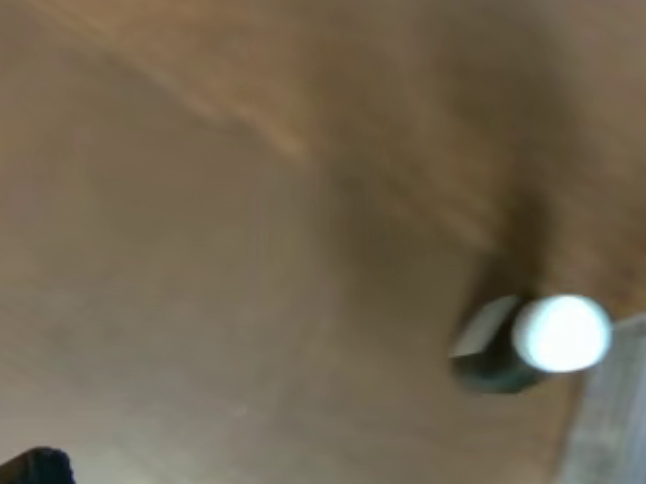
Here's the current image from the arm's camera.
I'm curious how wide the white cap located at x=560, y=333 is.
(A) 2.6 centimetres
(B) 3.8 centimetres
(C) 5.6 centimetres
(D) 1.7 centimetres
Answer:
B
